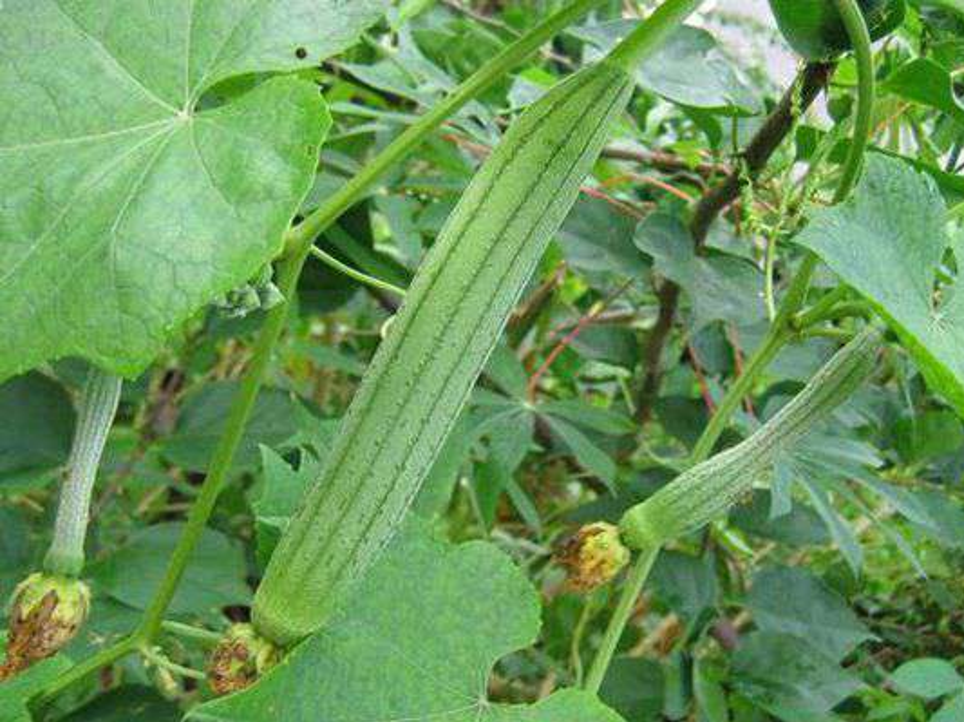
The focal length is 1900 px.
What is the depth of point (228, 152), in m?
0.642
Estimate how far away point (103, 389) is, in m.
0.732
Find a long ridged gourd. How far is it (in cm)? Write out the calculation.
Pixel: (747, 455)
Edge pixels: (630, 545), (879, 342)
Size in pixels = √((879 - 630)² + (545 - 342)²) = 321 px
Real size ≈ 12.5 cm
Depth = focal length · real size / size in pixels = 1900 · 12.5 / 321 = 74.0 cm
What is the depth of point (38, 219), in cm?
64.4
